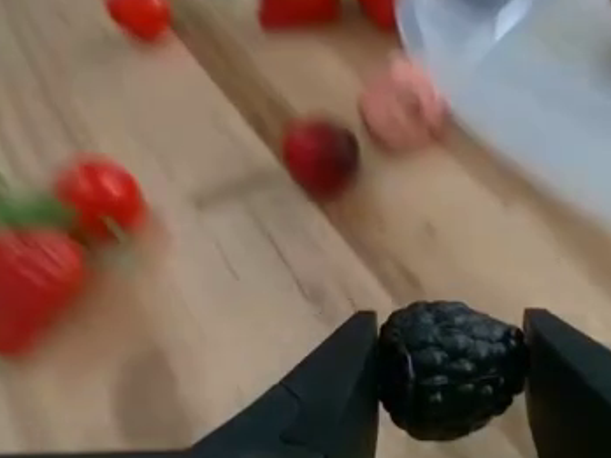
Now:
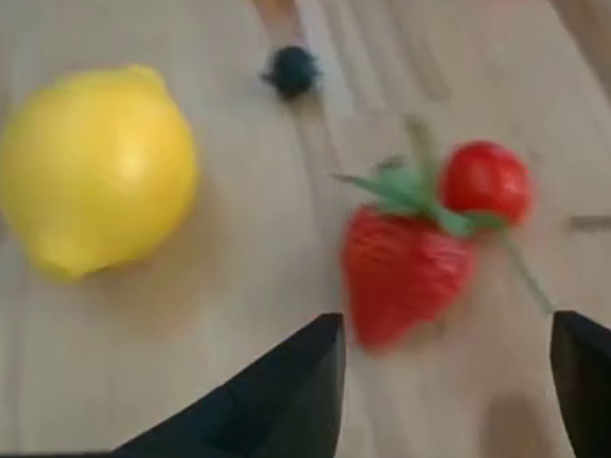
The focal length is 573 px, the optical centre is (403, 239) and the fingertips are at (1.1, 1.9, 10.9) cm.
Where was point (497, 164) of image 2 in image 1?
[96, 173]
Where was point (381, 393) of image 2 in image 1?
[25, 391]
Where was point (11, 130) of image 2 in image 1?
out of view
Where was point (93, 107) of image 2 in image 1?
out of view
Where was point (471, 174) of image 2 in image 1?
[77, 189]
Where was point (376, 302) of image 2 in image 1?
out of view
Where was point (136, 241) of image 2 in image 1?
out of view
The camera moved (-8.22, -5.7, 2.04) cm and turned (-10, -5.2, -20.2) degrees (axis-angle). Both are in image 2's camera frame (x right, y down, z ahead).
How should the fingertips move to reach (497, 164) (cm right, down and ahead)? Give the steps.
In image 1: (96, 173)
Lens distortion: small
Corrected for the turn = (96, 173) rotated by (10, 5.2, 20.2) degrees = (204, -20)
Disparity in x = 204 - 497 = -293 px
Pixels from centre = 204 - 403 = -199 px
Depth = (focal length * move right - pixels from centre * move ahead) / disparity = (573 * (-8.22) - (-199) * 2.04) / (-293) = (-4710.06 - (-405.96)) / (-293) = -4304.1 / (-293) = 14.7 cm
Right of the camera = (x - centre x) * depth / focal length = (497 - 403) * 14.7 / 573 = 2.4 cm
Down from the camera = (y - centre y) * depth / focal length = (164 - 239) * 14.7 / 573 = -1.9 cm
From the fingertips = (right, down, depth) - fingertips = (2.4, -1.9, 14.7) - (1.1, 1.9, 10.9) = (1.3, -3.8, 3.8) cm
If I closed now, would that point be between the fingertips? no
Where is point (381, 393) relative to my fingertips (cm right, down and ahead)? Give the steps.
In image 1: (25, 391)
Lens distortion: small
Corrected for the turn = (25, 391) rotated by (10, 5.2, 20.2) degrees = (88, 164)
Disparity in x = 88 - 381 = -293 px
Pixels from centre = 88 - 403 = -315 px
Depth = (focal length * move right - pixels from centre * move ahead) / disparity = (573 * (-8.22) - (-315) * 2.04) / (-293) = (-4710.06 - (-642.6)) / (-293) = -4067.46 / (-293) = 13.9 cm
Right of the camera = (x - centre x) * depth / focal length = (381 - 403) * 13.9 / 573 = -0.5 cm
Down from the camera = (y - centre y) * depth / focal length = (393 - 239) * 13.9 / 573 = 3.7 cm
From the fingertips = (right, down, depth) - fingertips = (-0.5, 3.7, 13.9) - (1.1, 1.9, 10.9) = (-1.6, 1.8, 3.0) cm
If I closed now, would that point be between the fingertips? no
